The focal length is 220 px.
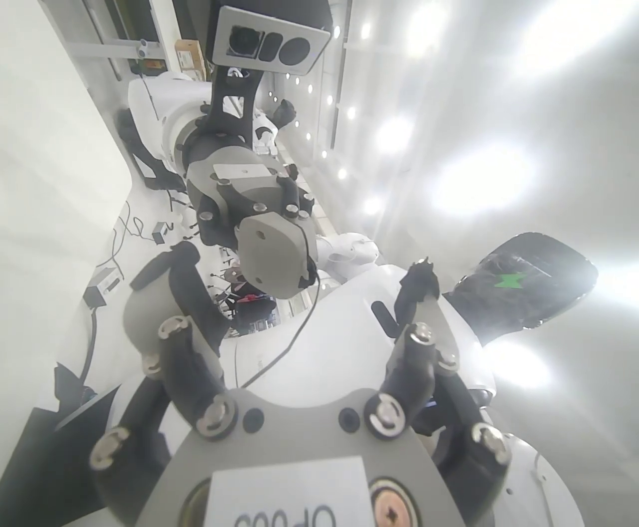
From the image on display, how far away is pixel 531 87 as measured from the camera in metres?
3.720

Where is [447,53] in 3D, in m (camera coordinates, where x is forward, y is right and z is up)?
(4.626, 2.915, 4.327)

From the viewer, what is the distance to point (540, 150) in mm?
3746

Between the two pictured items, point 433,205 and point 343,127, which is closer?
point 433,205

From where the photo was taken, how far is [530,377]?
140.04 inches

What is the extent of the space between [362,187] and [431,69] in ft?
9.905

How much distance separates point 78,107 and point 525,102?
5.901 m

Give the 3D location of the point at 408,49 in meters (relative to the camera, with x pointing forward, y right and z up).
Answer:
(5.128, 2.323, 4.889)

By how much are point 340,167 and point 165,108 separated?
7677mm

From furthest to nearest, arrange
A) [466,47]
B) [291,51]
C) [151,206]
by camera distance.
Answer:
[466,47] → [151,206] → [291,51]

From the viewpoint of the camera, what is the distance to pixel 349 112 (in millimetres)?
6662

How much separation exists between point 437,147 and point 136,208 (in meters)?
6.021

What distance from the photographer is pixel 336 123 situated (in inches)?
270.20

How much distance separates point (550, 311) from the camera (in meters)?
0.410

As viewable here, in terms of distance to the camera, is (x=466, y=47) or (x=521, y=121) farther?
(x=466, y=47)

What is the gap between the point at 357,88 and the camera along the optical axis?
6291mm

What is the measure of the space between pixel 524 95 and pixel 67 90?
593.6 centimetres

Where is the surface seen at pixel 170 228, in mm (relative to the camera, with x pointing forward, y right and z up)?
(2750, -1693, 407)

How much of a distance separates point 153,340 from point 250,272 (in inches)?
2.67

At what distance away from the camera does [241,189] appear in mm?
148

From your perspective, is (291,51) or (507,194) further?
(507,194)

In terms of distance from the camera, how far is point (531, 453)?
285mm

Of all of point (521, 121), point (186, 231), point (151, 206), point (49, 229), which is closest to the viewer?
point (49, 229)
